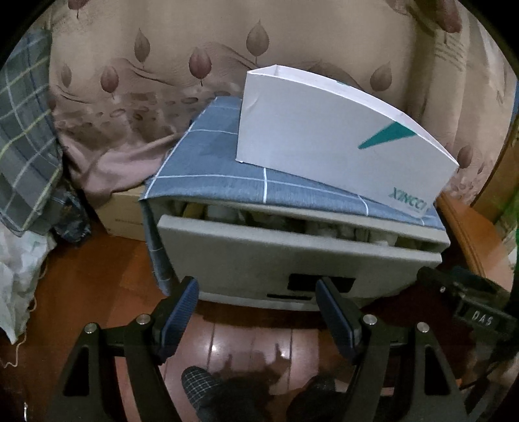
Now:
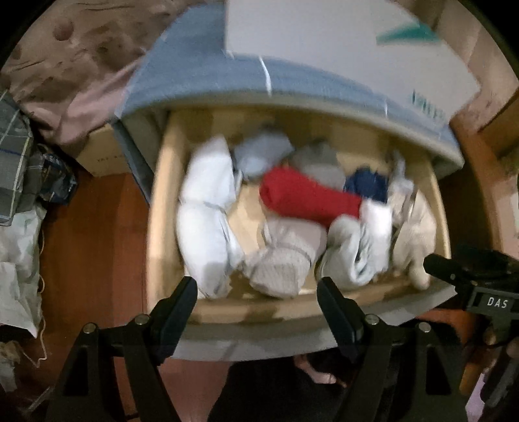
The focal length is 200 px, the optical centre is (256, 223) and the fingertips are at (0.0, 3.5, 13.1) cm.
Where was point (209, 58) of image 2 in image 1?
[223, 160]
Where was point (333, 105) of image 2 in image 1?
[318, 212]
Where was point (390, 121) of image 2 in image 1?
[371, 220]
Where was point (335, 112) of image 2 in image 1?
[320, 217]
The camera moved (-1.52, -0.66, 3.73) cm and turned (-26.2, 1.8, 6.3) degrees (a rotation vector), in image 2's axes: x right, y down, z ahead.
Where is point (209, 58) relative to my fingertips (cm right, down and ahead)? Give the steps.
Same point in image 1: (223, 160)
Lens distortion: too large to triangulate
Depth ≈ 14.3 cm
Right of the camera ≈ -4.6 cm
Down from the camera ≈ -16.2 cm
Offset = (right, down, depth) - fingertips = (-4.6, -16.2, 14.3) - (0.0, 3.5, 13.1) = (-4.6, -19.7, 1.2) cm
Would closing now pinch that exact spot? no
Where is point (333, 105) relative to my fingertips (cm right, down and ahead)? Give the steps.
Same point in image 1: (318, 212)
Lens distortion: too large to triangulate
Depth ≈ 14.8 cm
Right of the camera ≈ 6.9 cm
Down from the camera ≈ -10.6 cm
Offset = (right, down, depth) - fingertips = (6.9, -10.6, 14.8) - (0.0, 3.5, 13.1) = (6.9, -14.1, 1.7) cm
Would closing now pinch that exact spot? no
